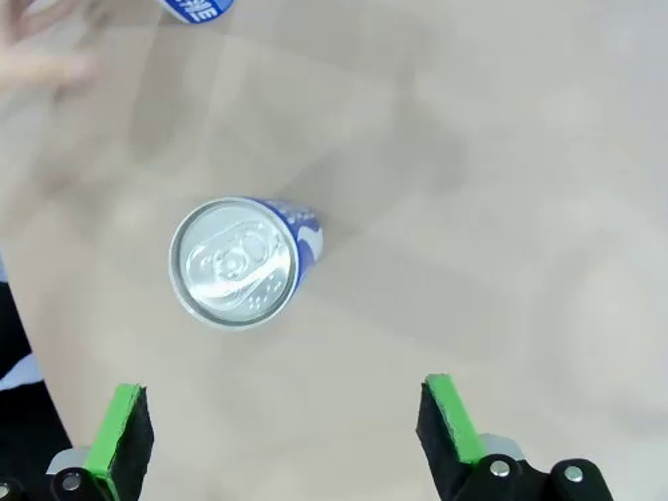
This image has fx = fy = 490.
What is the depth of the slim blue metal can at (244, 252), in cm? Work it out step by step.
True span ≈ 5.2 cm
Endpoints: (232, 328), (254, 199)
Span in the image = √((254 - 232)² + (328 - 199)²) = 131 px
Distance from the camera = focal length · true span / span in the image = 490 · 5.2 / 131 = 19.5 cm
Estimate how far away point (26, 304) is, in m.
0.350
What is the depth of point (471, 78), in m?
0.283
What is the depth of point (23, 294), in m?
0.349
